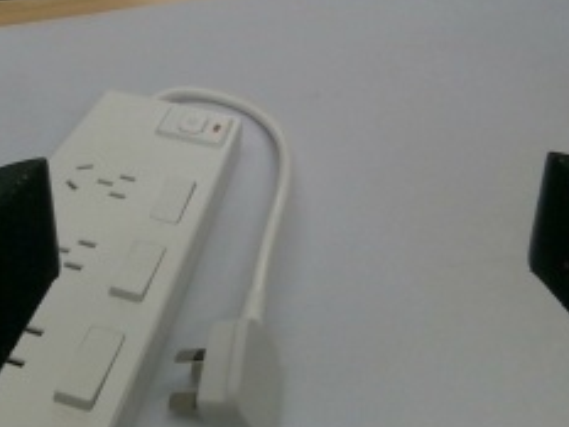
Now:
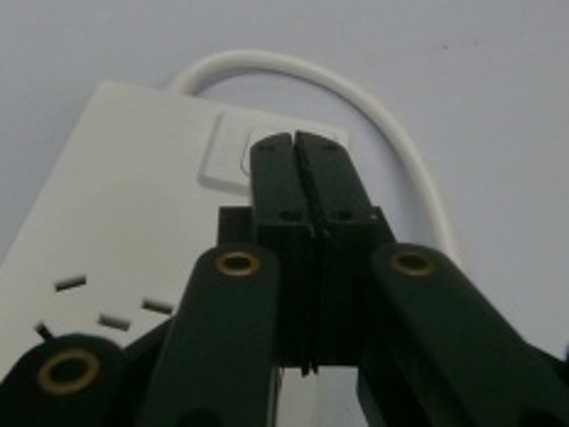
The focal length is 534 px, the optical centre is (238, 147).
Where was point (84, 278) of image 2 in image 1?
[92, 165]
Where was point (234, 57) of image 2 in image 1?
[186, 90]
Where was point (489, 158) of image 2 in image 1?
[330, 148]
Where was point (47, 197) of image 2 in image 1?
[75, 135]
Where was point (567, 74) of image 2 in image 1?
[389, 112]
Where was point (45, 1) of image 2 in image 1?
[76, 60]
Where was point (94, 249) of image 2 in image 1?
[97, 155]
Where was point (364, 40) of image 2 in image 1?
[268, 89]
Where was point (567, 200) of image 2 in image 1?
[372, 169]
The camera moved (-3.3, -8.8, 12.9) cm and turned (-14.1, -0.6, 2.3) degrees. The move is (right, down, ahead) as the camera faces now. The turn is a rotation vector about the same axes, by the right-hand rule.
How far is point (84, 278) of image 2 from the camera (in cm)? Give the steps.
Same point in image 1: (92, 165)
Lens distortion: small
With the camera's turn undone = (92, 165) rotated by (14.1, 0.6, -2.3) degrees = (93, 38)
Disparity in y = 38 − 278 = -240 px
Pixels from centre = 38 − 147 = -109 px
Depth = (focal length × move down − pixels from centre × move ahead) ÷ disparity = (534 × (-8.8) − (-109) × 12.9) ÷ (-240) = (-4699.2 − (-1406.1)) ÷ (-240) = -3293.1 ÷ (-240) = 13.7 cm
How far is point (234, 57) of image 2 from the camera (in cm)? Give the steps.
Same point in image 1: (186, 90)
Lens distortion: small
With the camera's turn undone = (186, 90) rotated by (14.1, 0.6, -2.3) degrees = (184, -47)
Disparity in y = -47 − 57 = -104 px
Pixels from centre = -47 − 147 = -194 px
Depth = (focal length × move down − pixels from centre × move ahead) ÷ disparity = (534 × (-8.8) − (-194) × 12.9) ÷ (-104) = (-4699.2 − (-2502.6)) ÷ (-104) = -2196.6 ÷ (-104) = 21.1 cm
